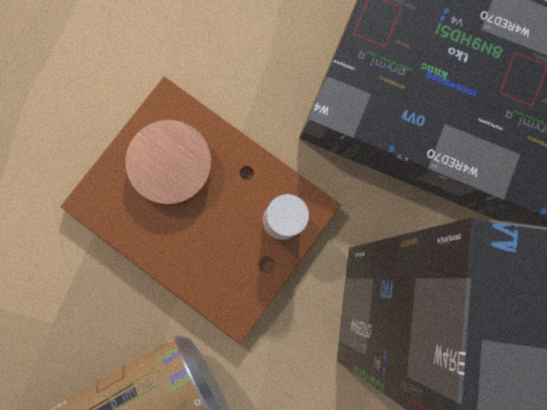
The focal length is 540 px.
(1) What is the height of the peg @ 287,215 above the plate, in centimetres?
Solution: 2.7
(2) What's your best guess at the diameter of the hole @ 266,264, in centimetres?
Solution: 0.9
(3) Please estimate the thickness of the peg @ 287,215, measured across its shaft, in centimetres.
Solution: 2.1
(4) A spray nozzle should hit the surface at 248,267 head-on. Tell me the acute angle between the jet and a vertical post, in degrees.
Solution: 0
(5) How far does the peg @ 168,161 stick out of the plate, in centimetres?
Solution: 1.1
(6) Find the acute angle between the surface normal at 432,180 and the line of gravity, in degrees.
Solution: 90
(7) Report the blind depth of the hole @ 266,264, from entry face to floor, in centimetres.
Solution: 0.4
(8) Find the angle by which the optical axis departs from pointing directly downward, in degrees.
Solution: 10
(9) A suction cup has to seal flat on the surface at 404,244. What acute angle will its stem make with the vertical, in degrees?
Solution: 90
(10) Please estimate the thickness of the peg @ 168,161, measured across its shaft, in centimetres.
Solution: 4.6
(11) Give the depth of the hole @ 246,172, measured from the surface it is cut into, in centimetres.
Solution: 0.6
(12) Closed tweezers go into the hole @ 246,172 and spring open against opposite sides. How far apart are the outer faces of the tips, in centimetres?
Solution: 0.8
